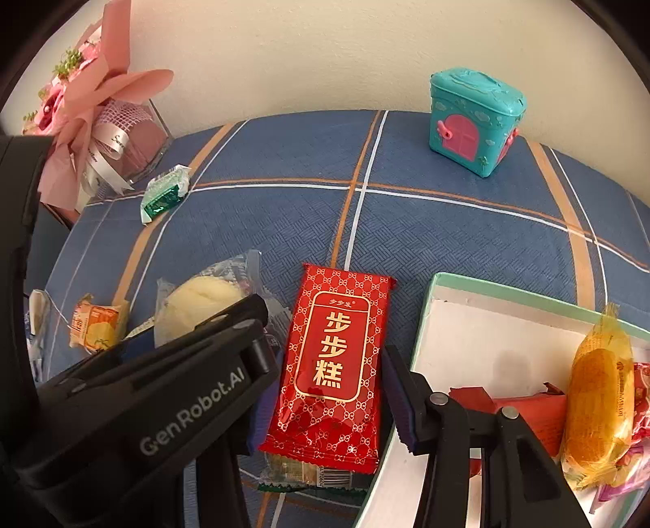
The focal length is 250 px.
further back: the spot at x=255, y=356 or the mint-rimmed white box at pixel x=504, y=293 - the mint-rimmed white box at pixel x=504, y=293
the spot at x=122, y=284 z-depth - 206 millimetres
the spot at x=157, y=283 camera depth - 193 millimetres
